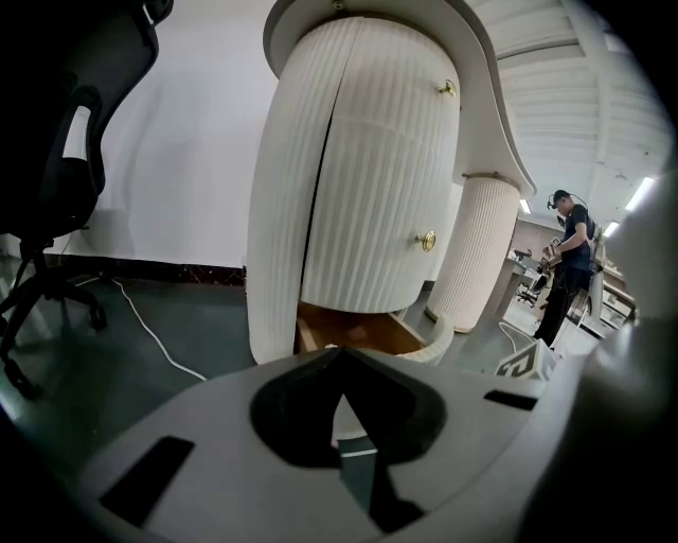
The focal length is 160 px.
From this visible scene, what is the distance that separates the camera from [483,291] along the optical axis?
559mm

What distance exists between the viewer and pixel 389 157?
0.464ft

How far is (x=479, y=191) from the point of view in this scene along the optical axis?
1.670ft

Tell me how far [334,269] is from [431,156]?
0.594 ft

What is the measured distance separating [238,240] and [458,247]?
92.4 cm

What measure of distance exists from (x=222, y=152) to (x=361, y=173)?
0.62 metres

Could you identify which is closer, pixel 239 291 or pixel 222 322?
pixel 222 322

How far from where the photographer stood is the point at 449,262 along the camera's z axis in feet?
2.13

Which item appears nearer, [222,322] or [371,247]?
[371,247]

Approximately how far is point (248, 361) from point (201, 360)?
12.2cm

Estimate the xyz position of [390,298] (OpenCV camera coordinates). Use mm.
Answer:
(67, 36, 206)

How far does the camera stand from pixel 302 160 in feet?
0.50

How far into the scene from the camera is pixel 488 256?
521 mm

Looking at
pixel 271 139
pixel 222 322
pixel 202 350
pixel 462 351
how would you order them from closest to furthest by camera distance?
pixel 271 139 → pixel 202 350 → pixel 222 322 → pixel 462 351

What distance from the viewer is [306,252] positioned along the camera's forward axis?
186 mm

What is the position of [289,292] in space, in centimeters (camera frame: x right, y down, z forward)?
(-6.7, 2.7, 20.6)

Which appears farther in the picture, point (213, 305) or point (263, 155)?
point (213, 305)

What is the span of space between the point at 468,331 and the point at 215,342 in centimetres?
101.0

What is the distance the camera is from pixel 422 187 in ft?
0.53

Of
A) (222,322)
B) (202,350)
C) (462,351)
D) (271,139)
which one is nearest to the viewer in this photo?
(271,139)

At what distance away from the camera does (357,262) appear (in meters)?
0.18

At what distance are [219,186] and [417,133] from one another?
64.8 centimetres

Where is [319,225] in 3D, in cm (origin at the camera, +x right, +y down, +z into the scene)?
(-2.3, -5.1, 17.0)
